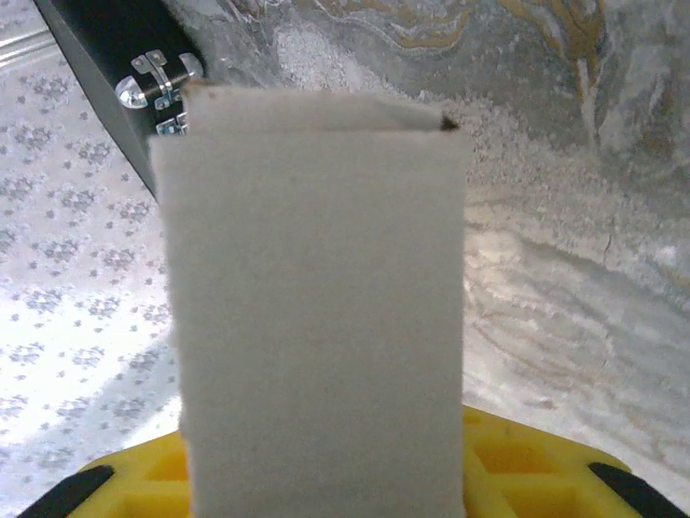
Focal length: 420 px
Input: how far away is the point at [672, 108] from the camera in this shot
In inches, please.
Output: 3.6
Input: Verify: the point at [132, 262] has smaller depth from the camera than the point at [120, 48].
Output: no
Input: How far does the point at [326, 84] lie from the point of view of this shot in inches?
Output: 7.8
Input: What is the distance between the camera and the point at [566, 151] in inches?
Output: 4.6
